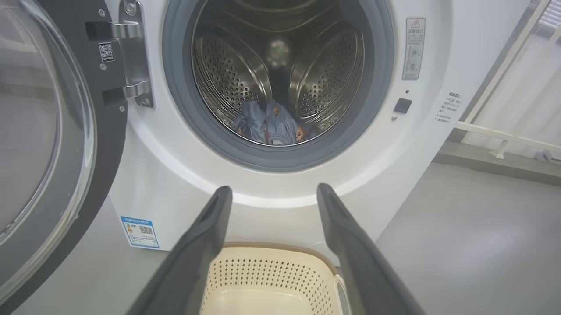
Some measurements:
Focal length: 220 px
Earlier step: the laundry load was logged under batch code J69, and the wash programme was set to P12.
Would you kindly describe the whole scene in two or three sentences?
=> A white front-loading washing machine stands with its round door swung open to the left, and a small bundle of greyish-blue fabric lies in the metal drum. Two dark gripper fingers reach in from the bottom edge, with a cream-coloured basket below the machine. The floor is pale grey, and a light-coloured rail or pipe runs along the right side.
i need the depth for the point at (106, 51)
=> 0.219 meters
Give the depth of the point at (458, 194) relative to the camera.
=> 0.956 meters
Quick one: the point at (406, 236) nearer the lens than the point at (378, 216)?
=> No
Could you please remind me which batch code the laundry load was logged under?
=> The laundry load was logged under batch code J69.
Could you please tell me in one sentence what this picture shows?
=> The picture shows an open front-loading washing machine with some fabric inside its drum, seen from above a gripper's two dark fingers and a cream basket.
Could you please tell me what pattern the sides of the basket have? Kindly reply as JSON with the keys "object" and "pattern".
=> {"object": "basket", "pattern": "rows of small holes"}
